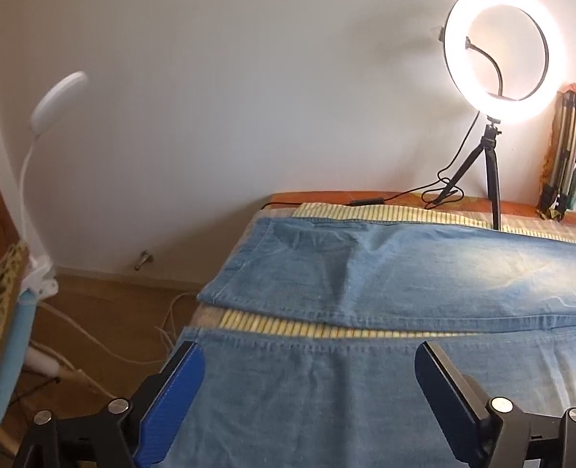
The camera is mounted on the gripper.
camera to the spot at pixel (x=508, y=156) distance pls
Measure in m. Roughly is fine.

Approx. 0.53 m.

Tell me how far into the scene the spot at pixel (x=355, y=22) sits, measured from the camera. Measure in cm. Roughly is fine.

Approx. 48 cm.

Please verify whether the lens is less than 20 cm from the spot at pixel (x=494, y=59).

Nope.

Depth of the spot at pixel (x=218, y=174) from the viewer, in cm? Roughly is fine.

Approx. 75 cm.

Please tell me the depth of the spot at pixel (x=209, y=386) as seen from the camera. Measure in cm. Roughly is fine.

Approx. 29 cm.

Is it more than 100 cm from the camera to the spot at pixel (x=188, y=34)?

Nope.

